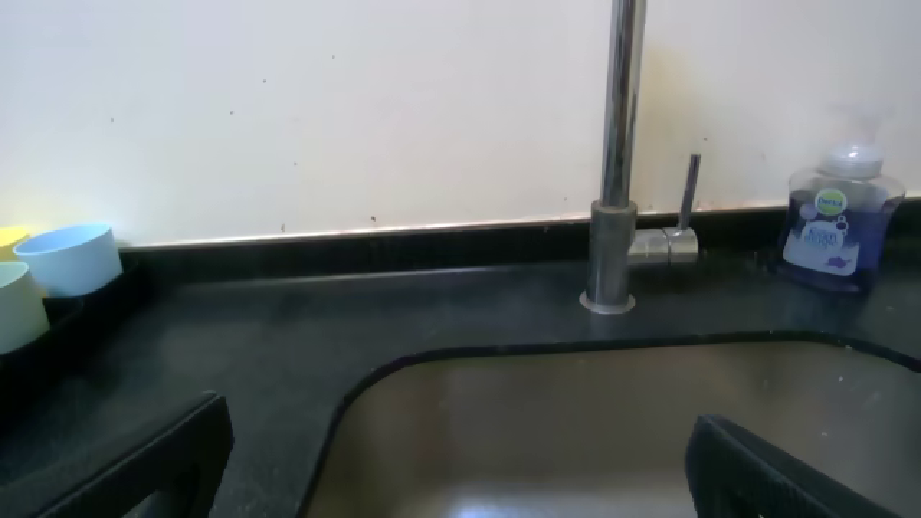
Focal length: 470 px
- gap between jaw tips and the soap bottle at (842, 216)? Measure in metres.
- 0.446m
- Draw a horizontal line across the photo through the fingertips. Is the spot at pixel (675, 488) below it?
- Yes
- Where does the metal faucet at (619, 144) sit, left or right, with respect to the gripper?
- Right
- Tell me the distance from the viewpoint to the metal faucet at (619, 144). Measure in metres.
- 0.364m
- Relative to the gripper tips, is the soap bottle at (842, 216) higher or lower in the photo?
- Higher
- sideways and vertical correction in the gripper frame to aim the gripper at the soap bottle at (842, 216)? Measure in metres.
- 0.319m right, 0.076m down
